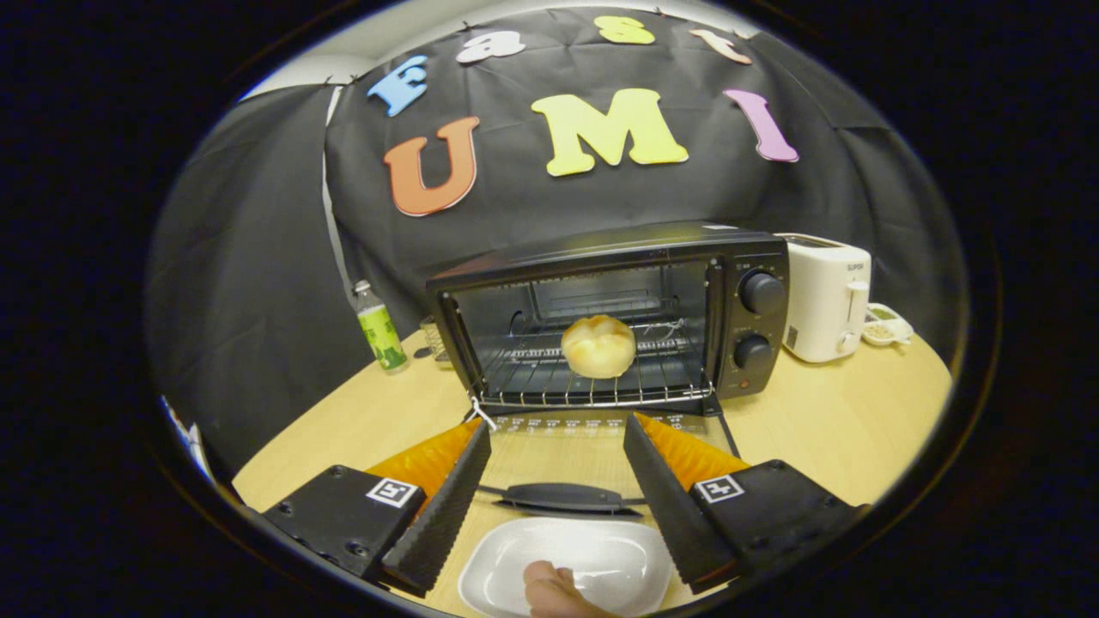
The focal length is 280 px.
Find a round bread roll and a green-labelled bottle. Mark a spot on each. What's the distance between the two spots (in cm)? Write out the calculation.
Round bread roll: pixel (598, 346), depth ~ 22.3 cm
Green-labelled bottle: pixel (380, 328), depth ~ 43.5 cm
Offset across the image ~ 34.9 cm
Depth offset = 43.5 - 22.3 = 21.2 cm
Distance = sqrt(offset across the image**2 + depth offset**2) = sqrt(34.9**2 + 21.2**2) = 40.8 cm
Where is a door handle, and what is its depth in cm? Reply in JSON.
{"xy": [562, 496], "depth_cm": 15.2}
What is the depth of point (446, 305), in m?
0.250
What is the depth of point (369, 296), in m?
0.424
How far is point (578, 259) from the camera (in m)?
0.197
